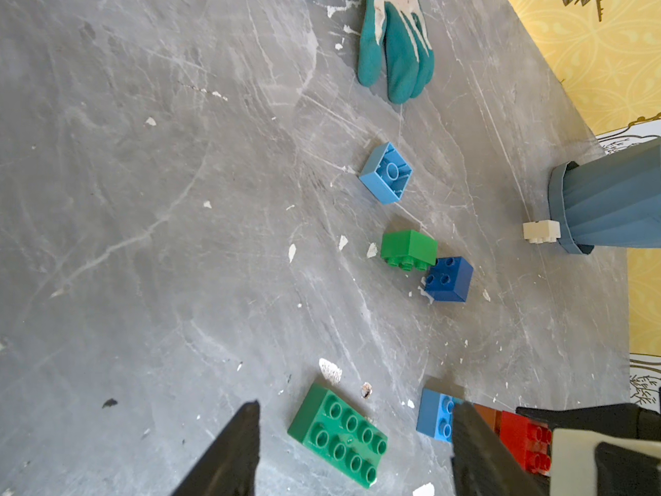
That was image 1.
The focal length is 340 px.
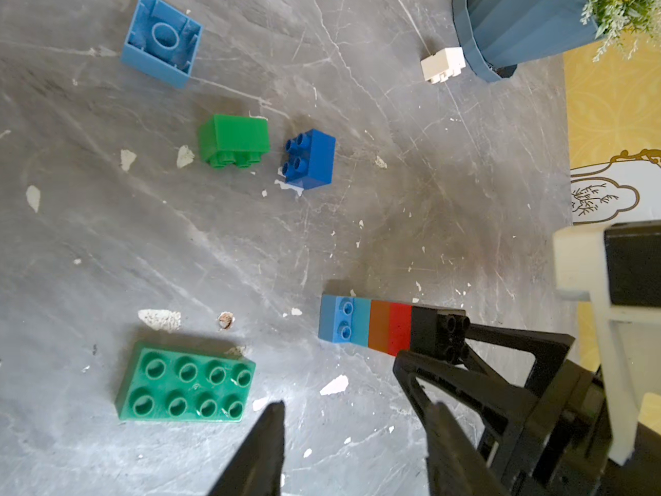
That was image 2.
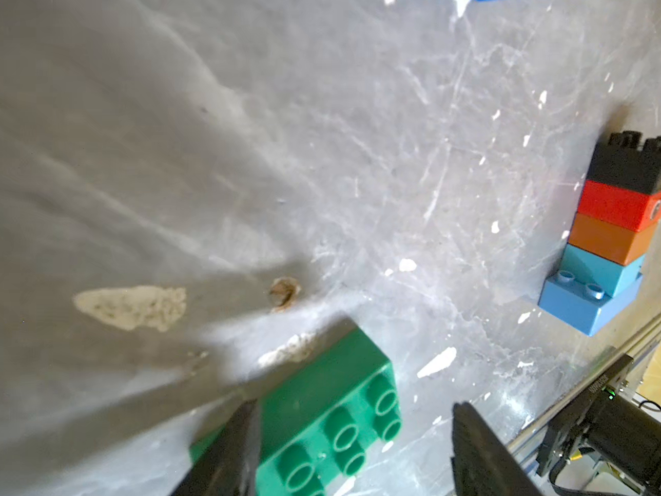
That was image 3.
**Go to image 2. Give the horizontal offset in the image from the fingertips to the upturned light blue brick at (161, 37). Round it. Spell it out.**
Ten centimetres to the left

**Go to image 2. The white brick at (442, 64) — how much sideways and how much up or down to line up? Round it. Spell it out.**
Nine centimetres to the right, seven centimetres up

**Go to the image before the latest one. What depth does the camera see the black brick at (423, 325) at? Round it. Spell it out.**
Twenty-one centimetres

